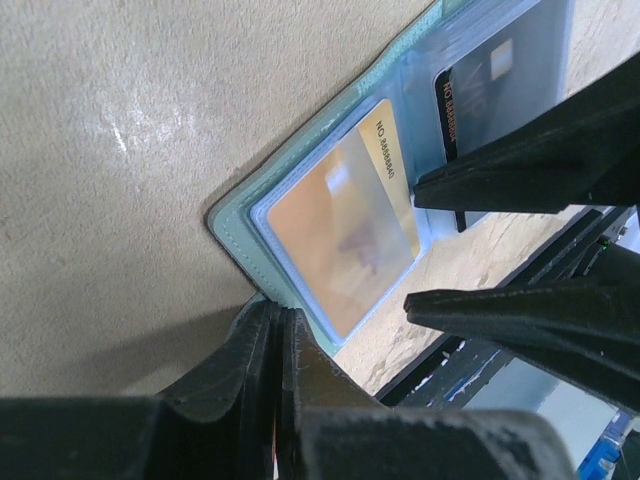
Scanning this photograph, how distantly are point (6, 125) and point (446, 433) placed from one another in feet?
0.287

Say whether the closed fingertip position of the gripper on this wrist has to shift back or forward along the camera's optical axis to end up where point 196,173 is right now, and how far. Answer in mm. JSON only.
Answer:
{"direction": "back", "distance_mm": 39}

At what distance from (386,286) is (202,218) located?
3.82 inches

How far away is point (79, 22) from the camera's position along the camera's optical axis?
0.251 ft

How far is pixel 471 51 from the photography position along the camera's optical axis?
0.433 feet

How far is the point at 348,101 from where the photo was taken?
0.420 feet

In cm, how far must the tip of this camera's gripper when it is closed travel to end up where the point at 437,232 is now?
8.7

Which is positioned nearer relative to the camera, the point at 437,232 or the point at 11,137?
the point at 11,137

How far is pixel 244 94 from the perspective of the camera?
0.107 meters

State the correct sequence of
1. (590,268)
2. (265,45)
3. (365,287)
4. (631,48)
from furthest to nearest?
(590,268), (631,48), (365,287), (265,45)

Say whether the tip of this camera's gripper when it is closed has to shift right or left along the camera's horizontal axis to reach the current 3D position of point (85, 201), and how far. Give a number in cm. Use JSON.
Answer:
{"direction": "left", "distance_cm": 3.8}

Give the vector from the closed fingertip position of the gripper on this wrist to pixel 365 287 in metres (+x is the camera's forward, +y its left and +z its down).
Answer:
(0.029, -0.032, -0.006)

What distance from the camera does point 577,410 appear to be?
251.9cm

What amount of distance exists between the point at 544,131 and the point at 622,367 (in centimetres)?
7.2

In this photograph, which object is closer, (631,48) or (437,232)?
(437,232)

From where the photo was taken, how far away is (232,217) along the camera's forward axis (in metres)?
0.117

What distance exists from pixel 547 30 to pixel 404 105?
5.8cm

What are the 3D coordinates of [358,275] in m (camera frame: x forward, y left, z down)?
(0.167, -0.015, 0.014)

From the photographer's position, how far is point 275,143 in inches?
4.78

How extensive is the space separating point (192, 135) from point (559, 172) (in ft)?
0.369

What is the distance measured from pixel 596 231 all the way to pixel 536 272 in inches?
4.30

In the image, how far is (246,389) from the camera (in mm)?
77

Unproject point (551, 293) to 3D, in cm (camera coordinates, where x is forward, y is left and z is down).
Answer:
(11.9, -6.3, 1.5)

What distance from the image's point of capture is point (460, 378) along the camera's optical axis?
371mm

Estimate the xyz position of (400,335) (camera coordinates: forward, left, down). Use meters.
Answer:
(0.251, -0.046, 0.055)

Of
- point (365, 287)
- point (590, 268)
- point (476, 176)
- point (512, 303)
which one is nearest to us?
point (512, 303)

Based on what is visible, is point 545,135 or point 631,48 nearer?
point 545,135
